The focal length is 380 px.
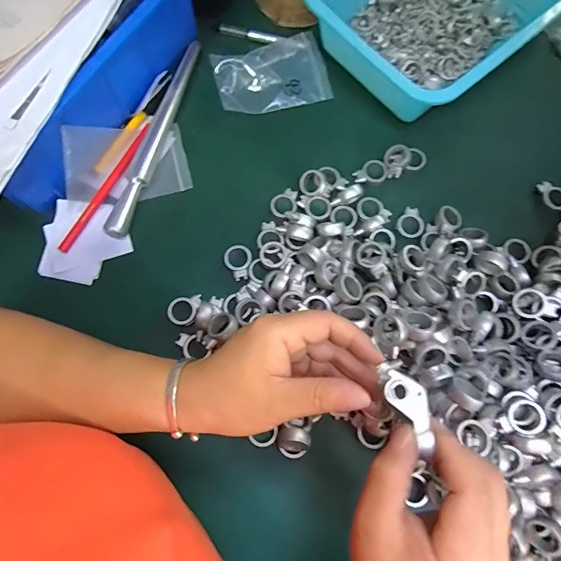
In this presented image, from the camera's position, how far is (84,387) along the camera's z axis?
242 millimetres

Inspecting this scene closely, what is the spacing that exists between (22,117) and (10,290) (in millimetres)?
172

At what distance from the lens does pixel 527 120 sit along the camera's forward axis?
1.402ft

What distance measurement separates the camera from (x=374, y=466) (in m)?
0.208

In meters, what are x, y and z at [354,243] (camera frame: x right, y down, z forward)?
(0.067, -0.034, 0.346)

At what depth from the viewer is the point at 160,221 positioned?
38.3 centimetres

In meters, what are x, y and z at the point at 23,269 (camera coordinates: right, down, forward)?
(-0.265, -0.011, 0.391)

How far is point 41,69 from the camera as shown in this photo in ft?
1.037

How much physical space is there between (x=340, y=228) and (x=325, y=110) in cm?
15.1

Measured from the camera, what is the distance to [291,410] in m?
0.221

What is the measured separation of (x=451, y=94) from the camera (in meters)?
0.346

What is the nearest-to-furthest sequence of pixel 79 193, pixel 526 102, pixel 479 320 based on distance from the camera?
1. pixel 479 320
2. pixel 79 193
3. pixel 526 102

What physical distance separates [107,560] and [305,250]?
0.255 metres

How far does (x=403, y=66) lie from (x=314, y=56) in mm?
97

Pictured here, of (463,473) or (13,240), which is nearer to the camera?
(463,473)

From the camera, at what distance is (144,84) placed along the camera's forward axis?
0.401 metres

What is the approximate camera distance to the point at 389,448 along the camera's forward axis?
21.0 cm

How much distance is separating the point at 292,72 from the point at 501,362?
357 mm

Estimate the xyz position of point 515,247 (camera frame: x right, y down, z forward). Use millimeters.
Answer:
(231, -33, 372)

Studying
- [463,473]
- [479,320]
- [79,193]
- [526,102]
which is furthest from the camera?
[526,102]

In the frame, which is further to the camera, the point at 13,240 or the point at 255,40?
the point at 255,40

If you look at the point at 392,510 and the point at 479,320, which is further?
the point at 479,320

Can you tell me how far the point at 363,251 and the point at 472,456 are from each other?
197 millimetres
